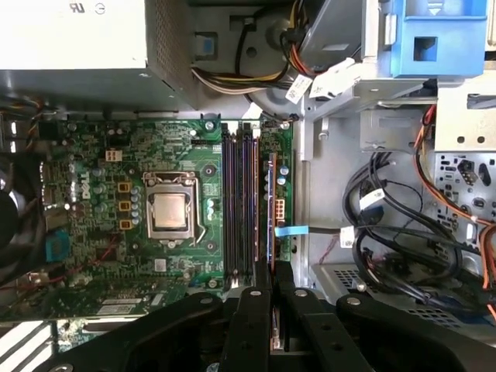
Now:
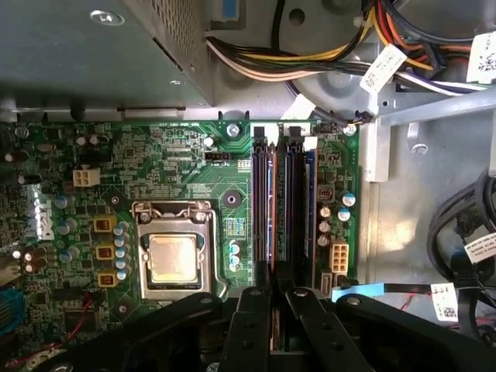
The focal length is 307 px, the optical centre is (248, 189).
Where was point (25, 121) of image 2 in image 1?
[74, 119]
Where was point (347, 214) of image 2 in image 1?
[283, 180]
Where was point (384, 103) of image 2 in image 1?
[308, 108]
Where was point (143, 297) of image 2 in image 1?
[149, 237]
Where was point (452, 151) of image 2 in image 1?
[358, 140]
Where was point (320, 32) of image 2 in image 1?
[266, 62]
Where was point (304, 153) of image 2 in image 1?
[253, 140]
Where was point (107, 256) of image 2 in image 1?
[126, 208]
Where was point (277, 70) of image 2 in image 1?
[238, 87]
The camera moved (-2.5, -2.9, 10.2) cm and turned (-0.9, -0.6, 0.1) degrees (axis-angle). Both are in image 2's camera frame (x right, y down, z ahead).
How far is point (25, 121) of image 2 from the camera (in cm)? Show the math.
In image 1: (74, 119)
Lens distortion: small
Corrected for the turn = (74, 119) rotated by (0.9, 0.6, -0.1) degrees = (77, 115)
Shift in x = 77 - 25 = 52 px
Pixels from centre = 77 - 248 = -171 px
Depth = (focal length * move right - pixels from centre * move ahead) / shift = (307 * (-2.5) - (-171) * 10.2) / 52 = (-767.5 - (-1744.2)) / 52 = 976.7 / 52 = 18.8 cm
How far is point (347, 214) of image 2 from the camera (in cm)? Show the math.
In image 1: (283, 180)
Lens distortion: small
Corrected for the turn = (283, 180) rotated by (0.9, 0.6, -0.1) degrees = (286, 175)
Shift in x = 286 - 347 = -61 px
Pixels from centre = 286 - 248 = 38 px
Depth = (focal length * move right - pixels from centre * move ahead) / shift = (307 * (-2.5) - 38 * 10.2) / (-61) = (-767.5 - 387.6) / (-61) = -1155.1 / (-61) = 18.9 cm
